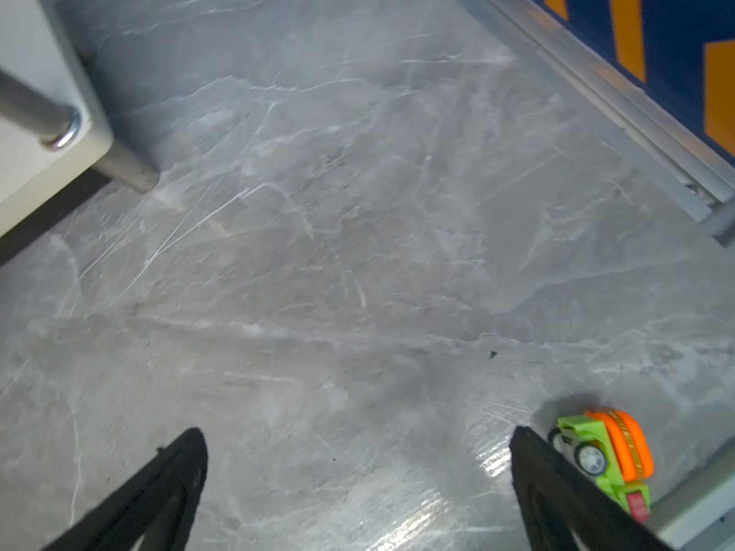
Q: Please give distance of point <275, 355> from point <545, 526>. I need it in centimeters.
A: 17
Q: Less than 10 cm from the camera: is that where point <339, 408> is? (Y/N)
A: N.
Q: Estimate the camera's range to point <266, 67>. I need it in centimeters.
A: 25
